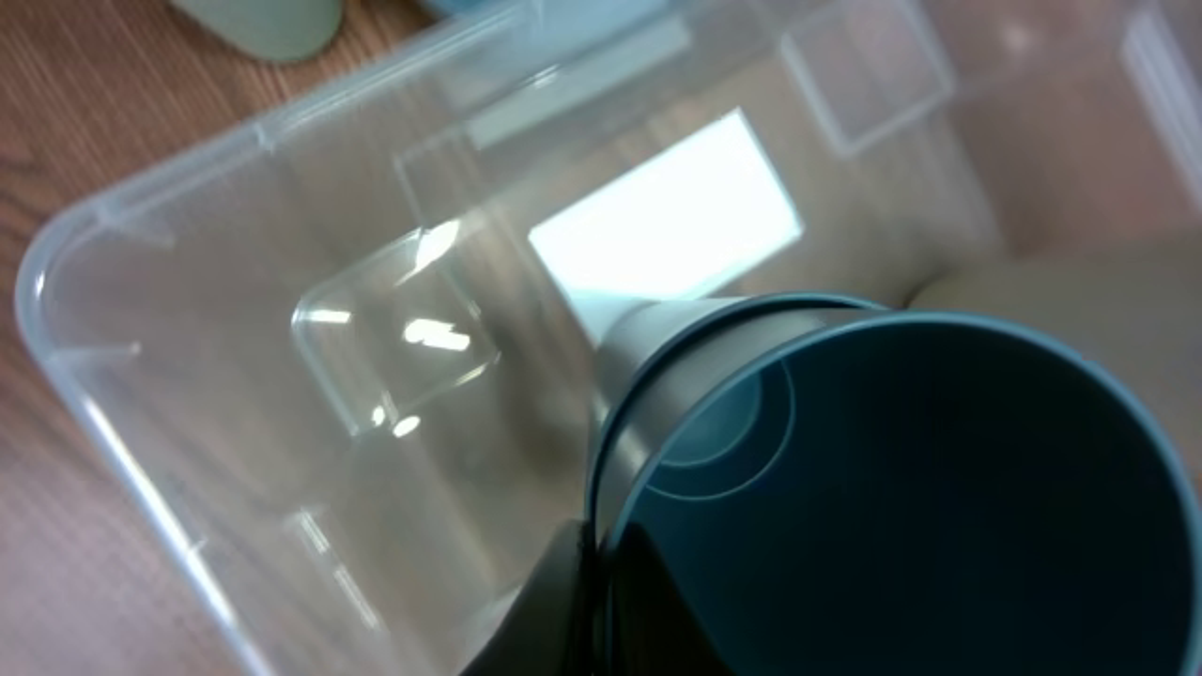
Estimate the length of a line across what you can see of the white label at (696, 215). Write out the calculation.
Physical span ≈ 12.3 cm
Endpoints: (570, 291), (775, 169)
Span in the image = sqrt((775 - 570)^2 + (291 - 169)^2) = 239 px
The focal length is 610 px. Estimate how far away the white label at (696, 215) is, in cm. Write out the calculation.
Distance from the camera = focal length * physical span / span in the image = 610 * 12.3 / 239 = 31.4 cm
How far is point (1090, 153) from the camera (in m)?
0.34
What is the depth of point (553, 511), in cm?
29.9
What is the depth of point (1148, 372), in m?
0.18
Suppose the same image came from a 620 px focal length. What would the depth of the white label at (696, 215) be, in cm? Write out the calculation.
Distance from the camera = focal length * physical span / span in the image = 620 * 12.3 / 239 = 31.9 cm
